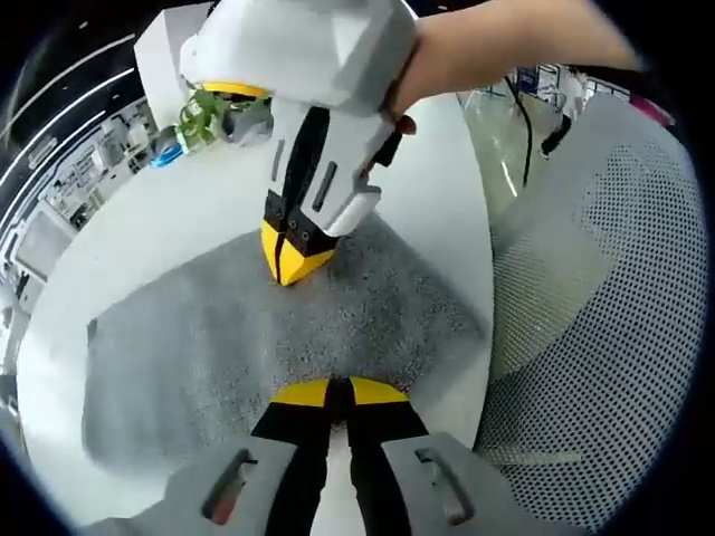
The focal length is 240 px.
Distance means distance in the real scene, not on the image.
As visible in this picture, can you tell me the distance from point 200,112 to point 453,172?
62.4cm

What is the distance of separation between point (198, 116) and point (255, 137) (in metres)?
0.212

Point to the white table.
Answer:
(144, 241)

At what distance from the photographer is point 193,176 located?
0.384 metres

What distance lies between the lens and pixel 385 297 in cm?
15.8

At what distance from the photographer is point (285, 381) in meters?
0.125

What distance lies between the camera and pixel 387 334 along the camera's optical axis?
0.143 m

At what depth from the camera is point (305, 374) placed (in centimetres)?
12.9

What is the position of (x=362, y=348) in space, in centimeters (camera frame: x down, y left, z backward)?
(4.7, -0.9, -13.8)

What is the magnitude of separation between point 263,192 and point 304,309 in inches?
7.80

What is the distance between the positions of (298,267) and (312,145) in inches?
2.86

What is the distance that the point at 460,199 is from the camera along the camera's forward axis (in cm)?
23.7

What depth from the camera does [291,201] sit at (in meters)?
0.134

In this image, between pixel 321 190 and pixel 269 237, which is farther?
pixel 269 237

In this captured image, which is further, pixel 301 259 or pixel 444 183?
pixel 444 183

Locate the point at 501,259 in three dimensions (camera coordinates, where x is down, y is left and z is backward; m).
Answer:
(-0.010, -0.133, -0.175)

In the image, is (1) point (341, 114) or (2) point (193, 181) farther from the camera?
(2) point (193, 181)

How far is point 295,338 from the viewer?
143 millimetres

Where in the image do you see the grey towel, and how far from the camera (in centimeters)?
(235,335), 14.5 centimeters
